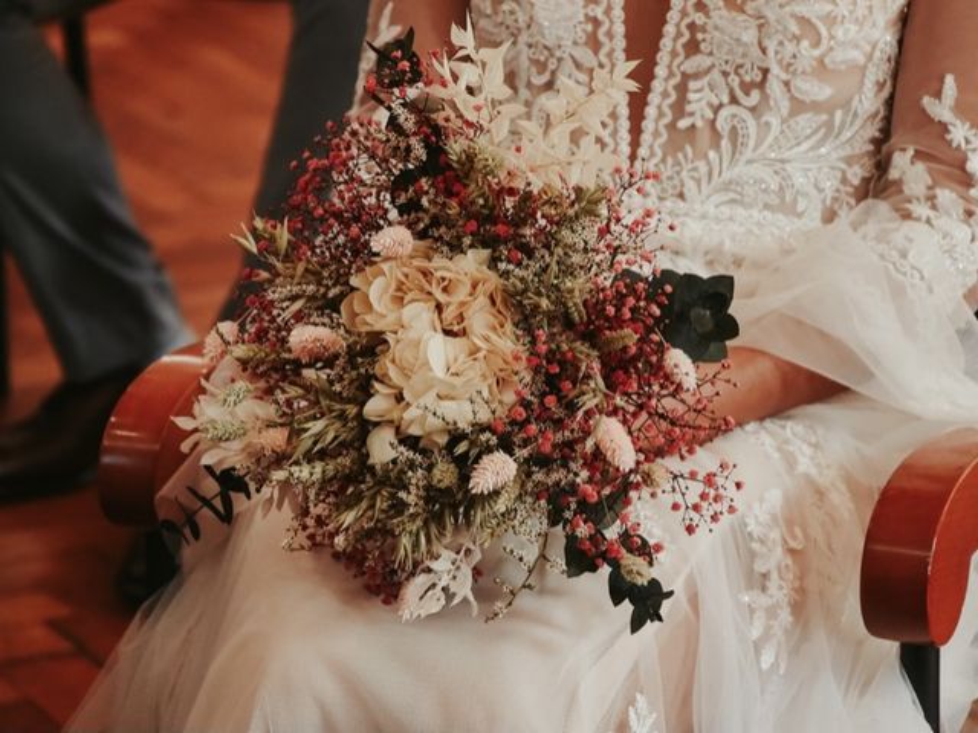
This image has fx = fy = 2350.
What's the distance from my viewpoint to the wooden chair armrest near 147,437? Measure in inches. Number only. 65.9
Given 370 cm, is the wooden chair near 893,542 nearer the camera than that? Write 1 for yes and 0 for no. 1
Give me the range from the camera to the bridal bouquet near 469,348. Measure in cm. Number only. 145.0
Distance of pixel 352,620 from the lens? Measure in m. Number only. 1.534
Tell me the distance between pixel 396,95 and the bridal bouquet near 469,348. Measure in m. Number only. 0.184
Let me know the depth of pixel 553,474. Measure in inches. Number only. 57.5
